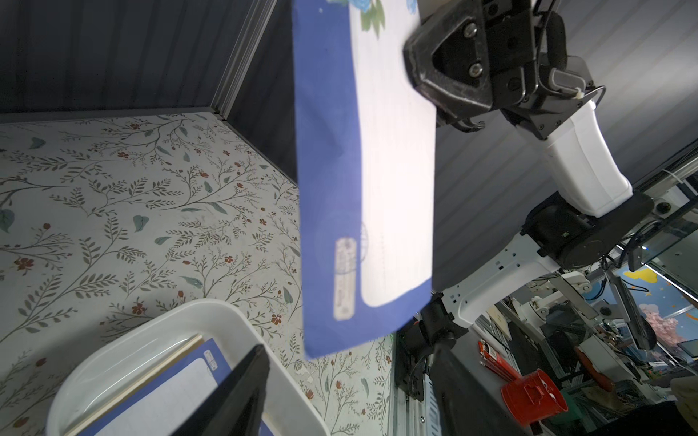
Q1. What translation, sideways and vertical only, points the jaws at the stationery paper seen at (364,118)?
A1. right 0.5 cm, up 7.9 cm

Q2. How much approach distance remains between the fingertips and the stationery paper seen at (364,118)?
A2. approx. 2.6 cm

